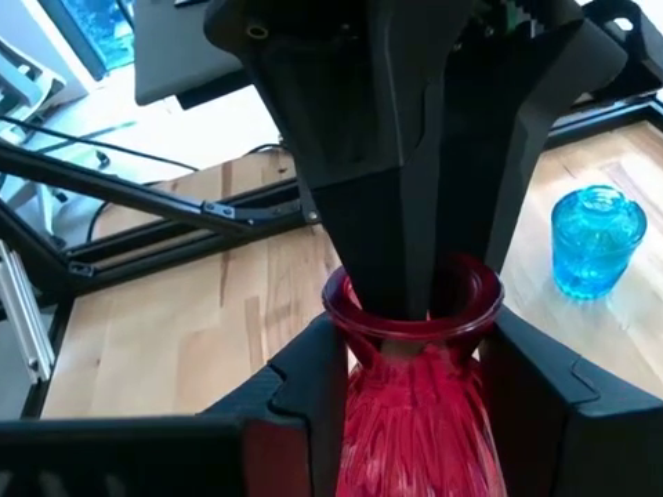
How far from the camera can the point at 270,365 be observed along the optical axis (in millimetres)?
75

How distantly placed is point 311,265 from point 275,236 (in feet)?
0.218

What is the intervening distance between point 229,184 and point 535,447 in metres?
0.546

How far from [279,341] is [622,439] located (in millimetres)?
387

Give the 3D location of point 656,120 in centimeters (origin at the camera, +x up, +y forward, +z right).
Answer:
(14.0, 45.8, 35.6)

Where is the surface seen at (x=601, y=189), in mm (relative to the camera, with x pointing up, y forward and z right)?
(45, 326, 207)

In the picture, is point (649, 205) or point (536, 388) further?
point (649, 205)

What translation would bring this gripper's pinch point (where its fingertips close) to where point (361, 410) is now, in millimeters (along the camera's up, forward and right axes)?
(-14, -17, -14)

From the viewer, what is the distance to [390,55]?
0.233 feet

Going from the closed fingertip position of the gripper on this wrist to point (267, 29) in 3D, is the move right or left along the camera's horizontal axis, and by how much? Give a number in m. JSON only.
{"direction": "left", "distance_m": 0.032}

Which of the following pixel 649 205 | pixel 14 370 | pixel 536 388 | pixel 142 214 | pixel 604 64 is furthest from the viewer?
pixel 142 214

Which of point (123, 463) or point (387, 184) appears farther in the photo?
point (387, 184)

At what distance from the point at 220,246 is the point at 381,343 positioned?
1.499 feet

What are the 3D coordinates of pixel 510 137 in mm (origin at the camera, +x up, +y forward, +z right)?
(24, 93, 39)

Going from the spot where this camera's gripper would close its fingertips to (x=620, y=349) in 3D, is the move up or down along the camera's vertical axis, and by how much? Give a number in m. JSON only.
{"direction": "down", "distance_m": 0.061}

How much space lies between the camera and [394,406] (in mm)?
87

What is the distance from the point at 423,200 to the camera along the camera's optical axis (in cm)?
8.1

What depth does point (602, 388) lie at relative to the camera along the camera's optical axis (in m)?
0.062

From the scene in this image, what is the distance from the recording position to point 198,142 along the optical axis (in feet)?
2.226

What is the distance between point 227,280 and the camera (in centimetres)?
48.9

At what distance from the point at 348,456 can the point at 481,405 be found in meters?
0.029

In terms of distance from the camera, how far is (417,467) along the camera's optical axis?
0.088 m

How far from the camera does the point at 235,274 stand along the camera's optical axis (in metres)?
0.492

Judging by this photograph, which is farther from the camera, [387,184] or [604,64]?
[604,64]

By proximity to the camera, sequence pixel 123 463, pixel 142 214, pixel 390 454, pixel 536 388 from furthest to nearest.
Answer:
pixel 142 214 > pixel 390 454 > pixel 536 388 > pixel 123 463

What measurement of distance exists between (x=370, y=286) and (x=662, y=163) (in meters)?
0.484

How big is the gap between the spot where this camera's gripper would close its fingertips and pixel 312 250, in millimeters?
378
